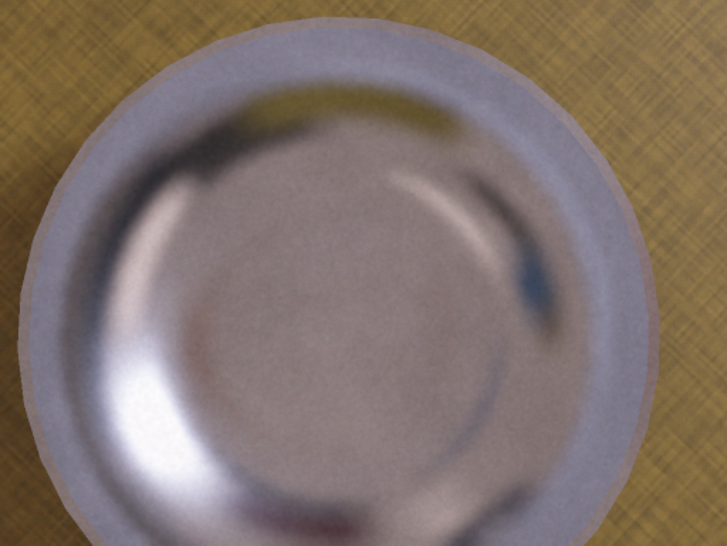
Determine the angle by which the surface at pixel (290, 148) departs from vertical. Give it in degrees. 60
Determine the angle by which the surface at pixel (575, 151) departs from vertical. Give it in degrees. 21
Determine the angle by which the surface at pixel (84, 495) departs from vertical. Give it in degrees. 21
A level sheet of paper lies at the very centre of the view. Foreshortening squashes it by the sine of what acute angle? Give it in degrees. 86
